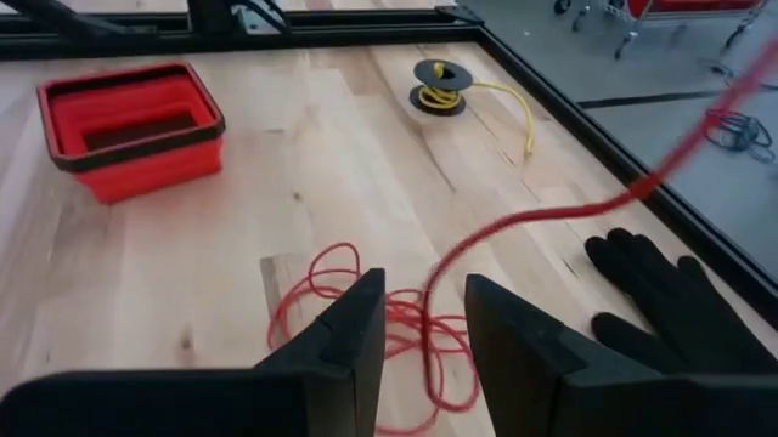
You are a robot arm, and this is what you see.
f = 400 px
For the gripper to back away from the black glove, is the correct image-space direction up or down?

up

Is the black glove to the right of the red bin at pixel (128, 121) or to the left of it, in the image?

right

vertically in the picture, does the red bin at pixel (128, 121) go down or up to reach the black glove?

down

